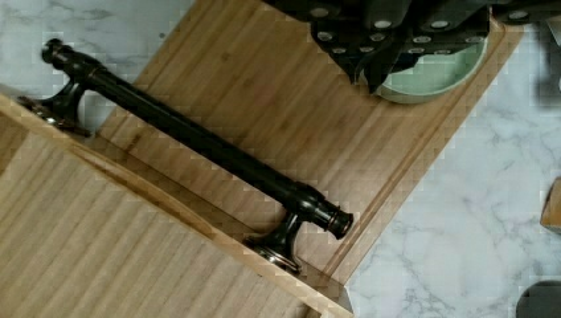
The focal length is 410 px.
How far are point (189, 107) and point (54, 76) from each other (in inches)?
6.61

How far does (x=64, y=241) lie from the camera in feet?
1.325

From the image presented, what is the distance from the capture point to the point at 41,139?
416 millimetres

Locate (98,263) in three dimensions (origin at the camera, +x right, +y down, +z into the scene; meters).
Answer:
(-0.183, 0.105, 0.399)

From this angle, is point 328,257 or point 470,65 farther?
point 328,257

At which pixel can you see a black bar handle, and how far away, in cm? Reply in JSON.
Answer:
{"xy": [199, 142], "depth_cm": 34.7}

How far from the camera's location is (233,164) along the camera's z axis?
1.126 ft

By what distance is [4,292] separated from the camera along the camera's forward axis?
1.321 ft

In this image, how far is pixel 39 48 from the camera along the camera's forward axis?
465mm

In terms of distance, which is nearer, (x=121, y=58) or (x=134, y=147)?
(x=134, y=147)

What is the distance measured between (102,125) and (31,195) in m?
0.098

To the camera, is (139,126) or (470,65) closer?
(470,65)

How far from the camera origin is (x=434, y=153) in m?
0.400

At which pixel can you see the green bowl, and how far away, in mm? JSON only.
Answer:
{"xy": [437, 76], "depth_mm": 398}

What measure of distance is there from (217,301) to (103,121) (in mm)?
218

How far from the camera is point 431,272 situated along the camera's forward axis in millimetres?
405

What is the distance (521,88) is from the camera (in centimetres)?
41.4

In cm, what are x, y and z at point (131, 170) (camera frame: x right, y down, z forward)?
(-12.9, 1.3, 34.0)

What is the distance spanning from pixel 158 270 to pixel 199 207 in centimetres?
9.2
